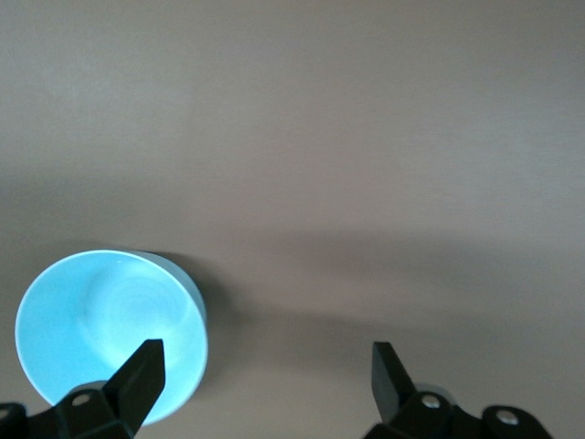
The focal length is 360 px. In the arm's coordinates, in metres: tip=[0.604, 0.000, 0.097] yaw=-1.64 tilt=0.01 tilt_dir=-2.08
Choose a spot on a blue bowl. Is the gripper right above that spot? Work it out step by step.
Blue bowl: at (105, 334)
Where the gripper would land: (278, 285)
Error right in the picture ~ -0.130 m
Error up in the picture ~ -0.034 m
Picture right, in the arm's axes = (cos(yaw), sin(yaw)) = (cos(-1.64), sin(-1.64)) = (-0.069, -0.998)
Picture up, in the arm's axes = (-sin(yaw), cos(yaw)) = (0.998, -0.069)
Move = error right * picture right + error up * picture up = -0.130 * (-0.069, -0.998) + (-0.034) * (0.998, -0.069) = (-0.025, 0.132) m
New position = tip + move = (0.604, 0.000) + (-0.025, 0.132) = (0.579, 0.132) m
Length of the move = sqrt((-0.025)**2 + 0.132**2) = 0.134 m
Lined up (within 0.02 m)? 0.134 >= 0.02, so no
